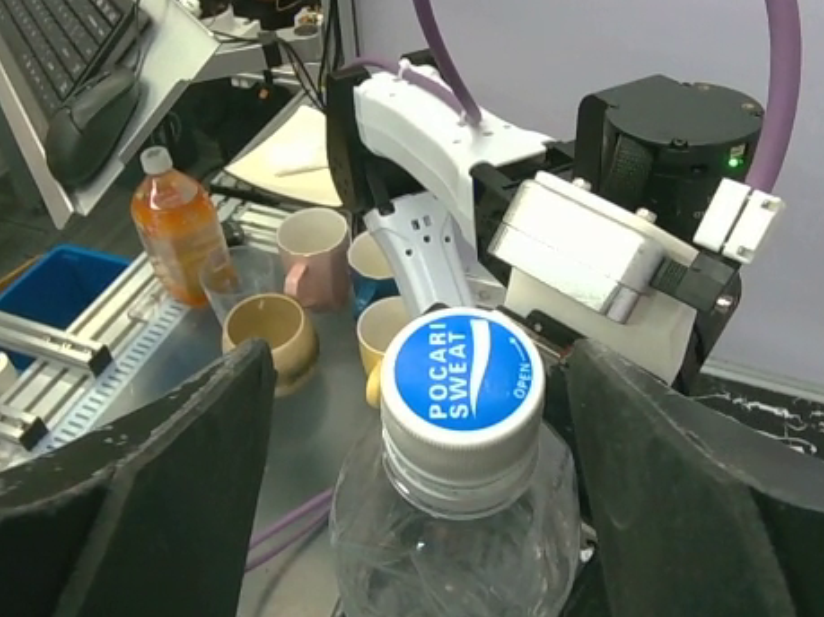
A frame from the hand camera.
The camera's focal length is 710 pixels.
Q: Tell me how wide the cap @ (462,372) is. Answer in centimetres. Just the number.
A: 2.7
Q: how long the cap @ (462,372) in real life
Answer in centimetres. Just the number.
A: 4.0
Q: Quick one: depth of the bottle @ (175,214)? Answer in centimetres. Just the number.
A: 79.4
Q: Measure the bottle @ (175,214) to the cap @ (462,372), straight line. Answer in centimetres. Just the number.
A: 73.2
